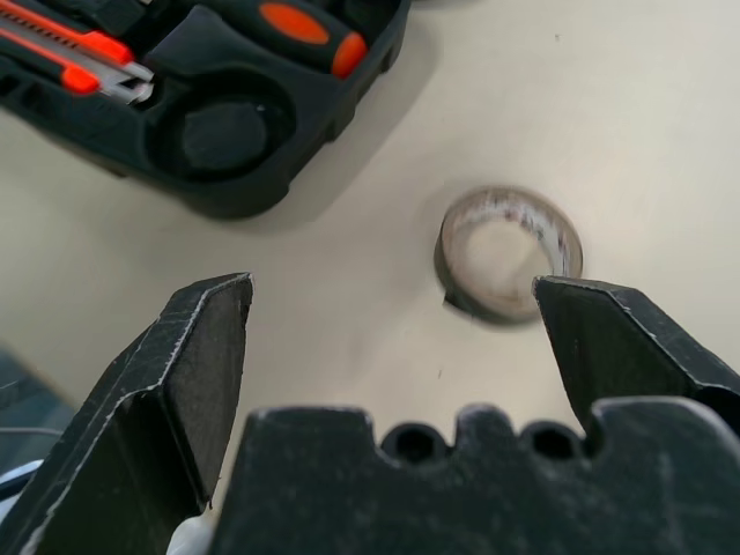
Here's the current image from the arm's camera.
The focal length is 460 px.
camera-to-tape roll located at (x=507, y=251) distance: 7 inches
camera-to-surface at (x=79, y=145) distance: 7 inches
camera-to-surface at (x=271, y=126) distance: 7 inches
